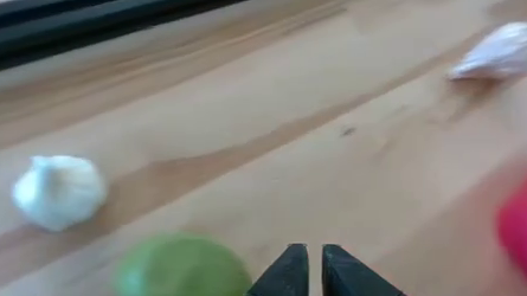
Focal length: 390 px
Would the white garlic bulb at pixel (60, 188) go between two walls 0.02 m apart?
no
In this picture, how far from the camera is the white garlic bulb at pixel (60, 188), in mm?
166 mm
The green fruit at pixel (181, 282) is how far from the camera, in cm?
15.2 cm
